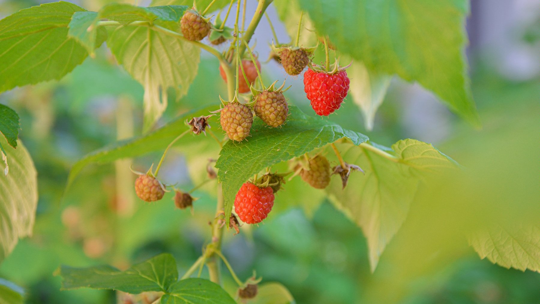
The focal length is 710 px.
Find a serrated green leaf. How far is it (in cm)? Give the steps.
Pixel: (275, 149)
Opposite edges: (217, 174), (361, 133)
Size in the image = √((361 − 217)² + (174 − 133)²) = 150 px
Physical size ≈ 6.2 cm
Depth = focal length × physical size ÷ size in the image = 710 × 6.2 ÷ 150 = 29.3 cm
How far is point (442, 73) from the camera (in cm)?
24.3
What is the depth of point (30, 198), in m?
0.367
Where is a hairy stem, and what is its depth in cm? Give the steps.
Pixel: (379, 152)
Opposite edges: (360, 144), (399, 161)
Size in the image = √((399 − 360)² + (161 − 144)²) = 43 px
Physical size ≈ 2.0 cm
Depth = focal length × physical size ÷ size in the image = 710 × 2.0 ÷ 43 = 33.0 cm
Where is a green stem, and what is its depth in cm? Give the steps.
Pixel: (167, 150)
Opposite edges: (154, 175), (186, 130)
Size in the image = √((186 − 154)² + (175 − 130)²) = 55 px
Physical size ≈ 2.6 cm
Depth = focal length × physical size ÷ size in the image = 710 × 2.6 ÷ 55 = 33.6 cm
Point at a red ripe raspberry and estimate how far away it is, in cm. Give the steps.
Pixel: (325, 90)
Opposite edges: (304, 83), (346, 95)
Size in the image = √((346 − 304)² + (95 − 83)²) = 44 px
Physical size ≈ 1.9 cm
Depth = focal length × physical size ÷ size in the image = 710 × 1.9 ÷ 44 = 30.7 cm
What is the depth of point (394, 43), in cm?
25.0
